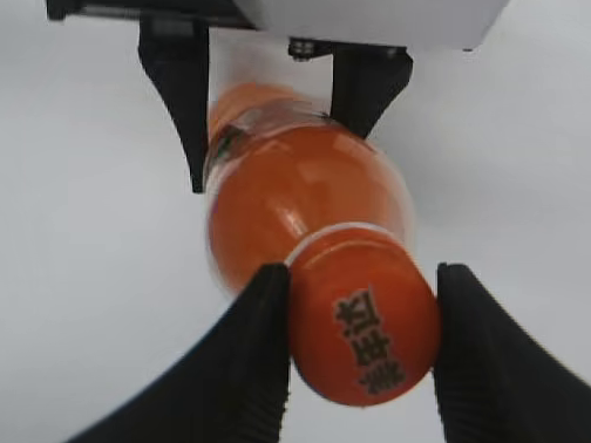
Taking depth into account, the bottle at (306, 198) and the orange cap at (364, 309) are 4.6 cm apart.
The camera depth at the bottle is 14.4 cm.
For the orange cap at (364, 309), the width is 2.8 cm.
The distance between the lens and the orange cap at (364, 309) is 10.5 cm.
